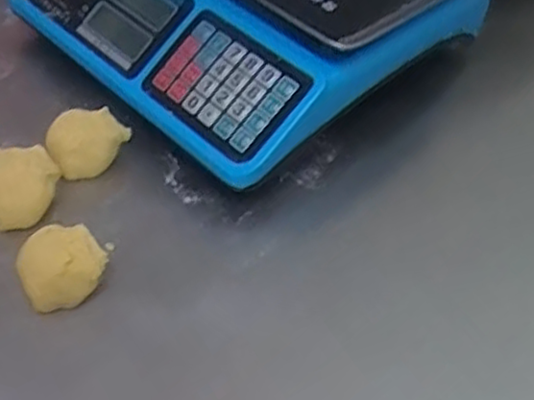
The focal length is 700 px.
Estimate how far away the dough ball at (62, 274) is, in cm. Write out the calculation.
Endpoints: (16, 265), (107, 265)
True size ~ 6.3 cm
Size in the image = 107 - 16 = 91 px
Distance = focal length * true size / size in the image = 700 * 6.3 / 91 = 48.5 cm
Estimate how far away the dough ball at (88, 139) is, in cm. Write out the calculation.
Endpoints: (45, 136), (131, 136)
True size ~ 7.0 cm
Size in the image = 131 - 45 = 86 px
Distance = focal length * true size / size in the image = 700 * 7.0 / 86 = 57.0 cm
